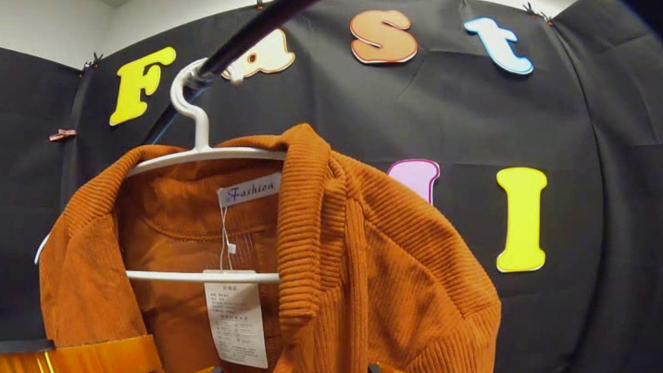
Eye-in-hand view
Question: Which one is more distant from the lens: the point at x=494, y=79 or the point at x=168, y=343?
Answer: The point at x=494, y=79, it's more distant.

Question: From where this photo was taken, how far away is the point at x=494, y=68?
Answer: That's 74.7 cm.

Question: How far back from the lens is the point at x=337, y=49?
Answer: I'd estimate 81.0 cm.

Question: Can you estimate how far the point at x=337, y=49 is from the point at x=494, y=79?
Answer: roughly 47.5 cm

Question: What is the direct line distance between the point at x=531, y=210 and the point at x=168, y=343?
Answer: Looks like 81.0 cm.

